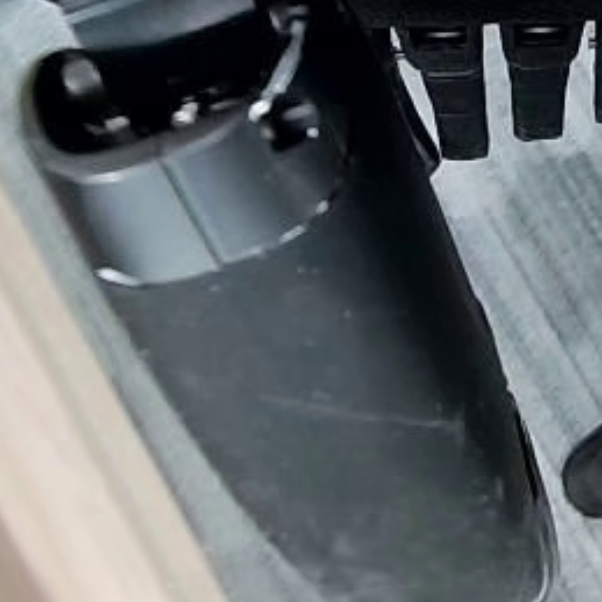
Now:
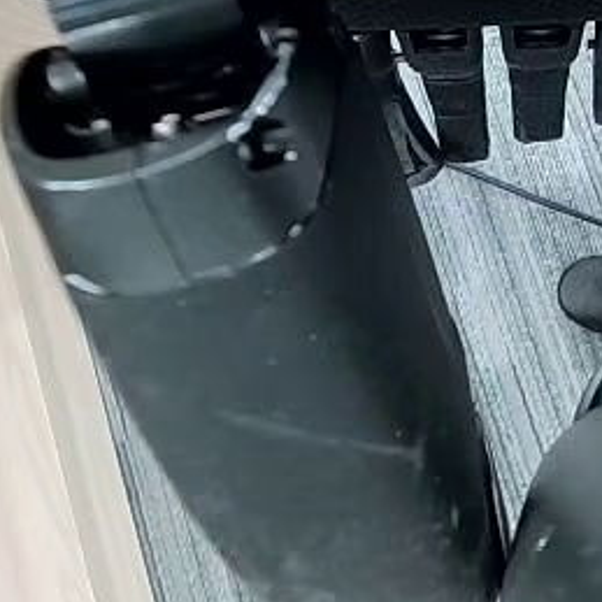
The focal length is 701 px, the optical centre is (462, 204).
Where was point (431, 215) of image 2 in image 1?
hidden
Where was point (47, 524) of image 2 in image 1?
[56, 460]
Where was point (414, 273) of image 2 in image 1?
on the gripper
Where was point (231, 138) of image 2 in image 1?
moved
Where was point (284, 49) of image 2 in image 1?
on the gripper
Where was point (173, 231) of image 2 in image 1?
moved
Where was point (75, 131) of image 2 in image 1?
on the gripper
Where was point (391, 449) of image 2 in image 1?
on the gripper
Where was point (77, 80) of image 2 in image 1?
on the gripper
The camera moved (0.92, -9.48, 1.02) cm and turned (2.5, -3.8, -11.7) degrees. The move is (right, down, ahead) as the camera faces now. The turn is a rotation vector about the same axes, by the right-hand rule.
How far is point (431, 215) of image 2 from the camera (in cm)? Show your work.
In image 1: hidden, so can't triangulate
Depth by eye ≈ 62.0 cm
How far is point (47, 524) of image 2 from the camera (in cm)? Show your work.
In image 1: (56, 460)
Lens distortion: small
Without the rotation = (56, 460) rotated by (-2.5, 3.8, 11.7) degrees = (66, 403)
Shift in y = 403 - 524 = -121 px
Pixels from centre = 403 - 204 = 199 px
Depth = (focal length * move down - pixels from centre * move ahead) / shift = (701 * (-9.48) - 199 * 1.02) / (-121) = (-6645.48 - 202.98) / (-121) = -6848.46 / (-121) = 56.6 cm
